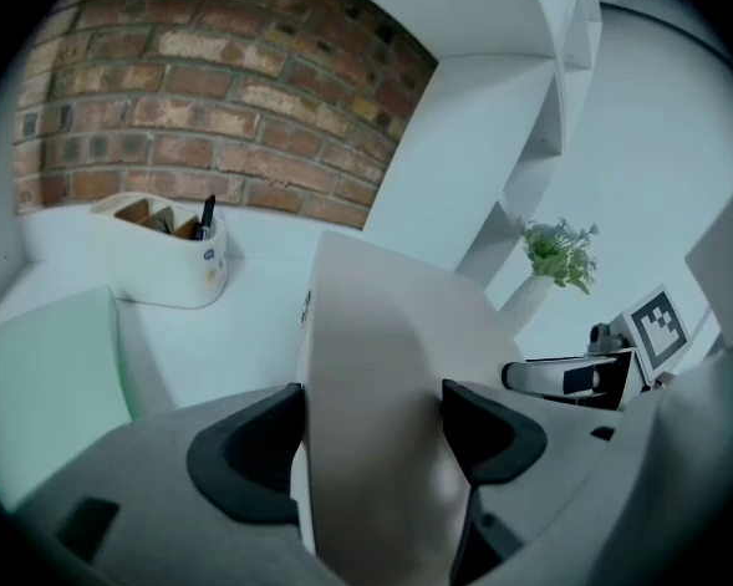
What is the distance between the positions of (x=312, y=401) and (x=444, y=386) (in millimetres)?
79

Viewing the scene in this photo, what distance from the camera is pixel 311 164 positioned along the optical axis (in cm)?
32.5

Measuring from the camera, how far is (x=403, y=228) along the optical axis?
0.319 metres

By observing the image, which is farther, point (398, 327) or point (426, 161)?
point (426, 161)

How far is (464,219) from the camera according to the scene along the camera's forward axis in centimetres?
23.6

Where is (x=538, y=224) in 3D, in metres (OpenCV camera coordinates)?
(0.364, -0.145, 0.301)

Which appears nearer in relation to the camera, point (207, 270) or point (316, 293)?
point (316, 293)

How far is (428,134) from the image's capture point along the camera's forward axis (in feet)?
0.854

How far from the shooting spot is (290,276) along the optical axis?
1.002 feet

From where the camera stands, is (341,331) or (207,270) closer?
(341,331)

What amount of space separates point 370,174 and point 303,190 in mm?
164

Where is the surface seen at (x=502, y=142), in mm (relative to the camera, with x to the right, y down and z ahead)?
(181, -202, 176)

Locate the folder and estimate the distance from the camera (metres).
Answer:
(377, 346), 0.112 metres

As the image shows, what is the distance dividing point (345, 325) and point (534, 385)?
0.153 meters

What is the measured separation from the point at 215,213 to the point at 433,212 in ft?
1.114

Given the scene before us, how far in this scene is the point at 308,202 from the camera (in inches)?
14.67

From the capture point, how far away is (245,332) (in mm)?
193

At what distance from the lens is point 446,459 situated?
0.089 metres
